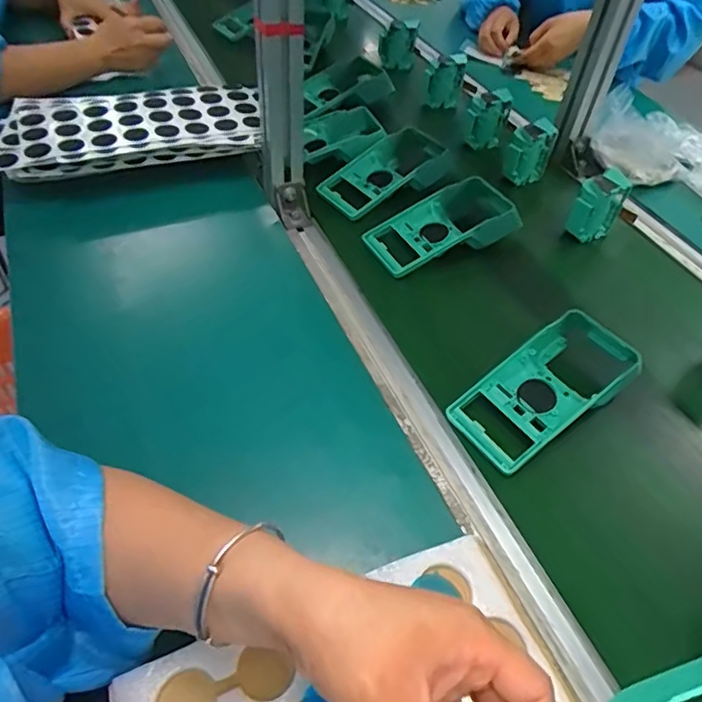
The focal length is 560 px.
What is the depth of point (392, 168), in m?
0.716
